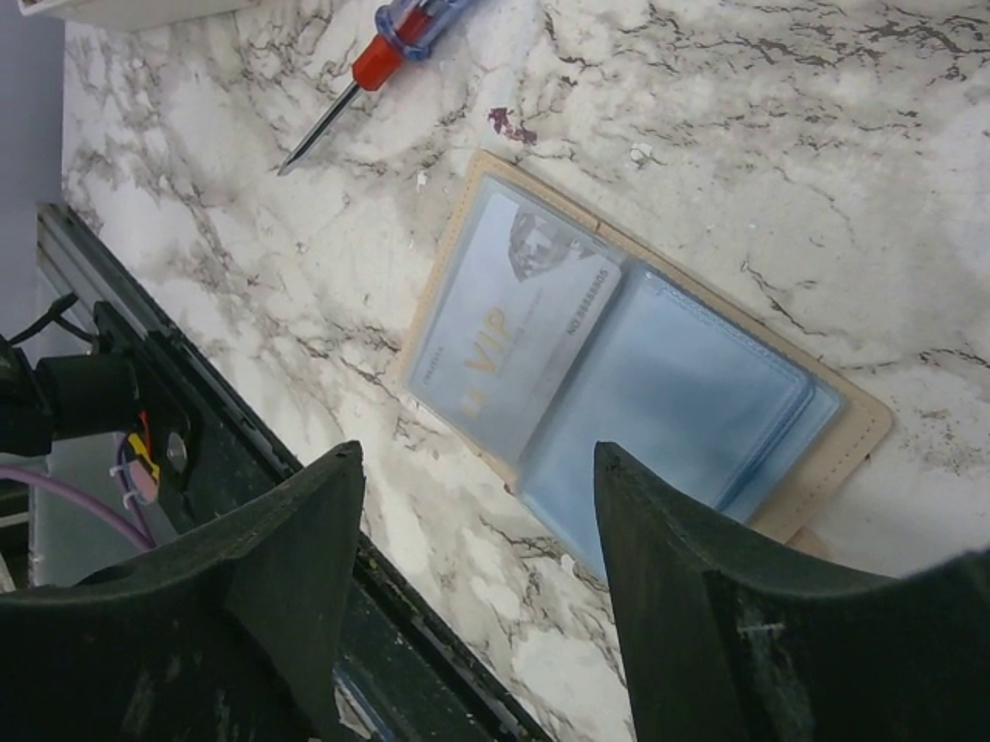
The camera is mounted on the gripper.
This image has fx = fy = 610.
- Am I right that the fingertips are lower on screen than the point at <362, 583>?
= no
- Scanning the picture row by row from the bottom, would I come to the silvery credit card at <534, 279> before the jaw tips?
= no
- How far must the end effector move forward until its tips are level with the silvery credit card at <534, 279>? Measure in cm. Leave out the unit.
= 7.7
